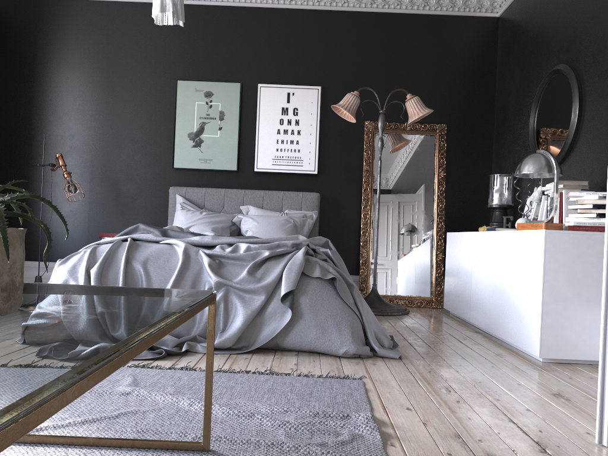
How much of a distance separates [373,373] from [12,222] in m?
5.27

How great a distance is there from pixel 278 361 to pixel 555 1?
13.8ft

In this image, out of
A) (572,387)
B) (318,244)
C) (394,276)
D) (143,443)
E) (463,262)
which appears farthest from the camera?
(394,276)

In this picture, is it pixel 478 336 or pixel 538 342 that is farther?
pixel 478 336

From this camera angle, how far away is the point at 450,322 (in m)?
5.09

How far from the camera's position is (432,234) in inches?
245

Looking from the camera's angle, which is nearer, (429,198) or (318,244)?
(318,244)

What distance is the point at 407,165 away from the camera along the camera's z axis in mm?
6301

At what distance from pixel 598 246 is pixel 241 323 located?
2.38 m

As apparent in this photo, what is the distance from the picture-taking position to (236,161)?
6330 mm

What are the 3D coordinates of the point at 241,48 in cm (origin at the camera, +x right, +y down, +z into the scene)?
(-76, -230, 637)

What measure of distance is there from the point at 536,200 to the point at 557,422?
8.12ft

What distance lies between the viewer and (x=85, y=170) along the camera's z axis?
639 cm

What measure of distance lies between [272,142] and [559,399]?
448 cm

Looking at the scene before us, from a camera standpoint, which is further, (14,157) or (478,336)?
(14,157)

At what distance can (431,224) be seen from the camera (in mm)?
6244

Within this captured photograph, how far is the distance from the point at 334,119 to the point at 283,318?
3558mm

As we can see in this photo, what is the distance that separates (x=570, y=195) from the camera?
3.56 m

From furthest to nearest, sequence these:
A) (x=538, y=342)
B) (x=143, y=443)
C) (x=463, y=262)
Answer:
(x=463, y=262), (x=538, y=342), (x=143, y=443)

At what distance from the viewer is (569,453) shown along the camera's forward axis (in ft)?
6.48

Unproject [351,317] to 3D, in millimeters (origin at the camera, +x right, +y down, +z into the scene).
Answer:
(318, 528, 3499)

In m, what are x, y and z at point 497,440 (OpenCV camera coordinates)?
(0.76, 0.80, 2.08)

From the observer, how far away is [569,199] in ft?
12.5
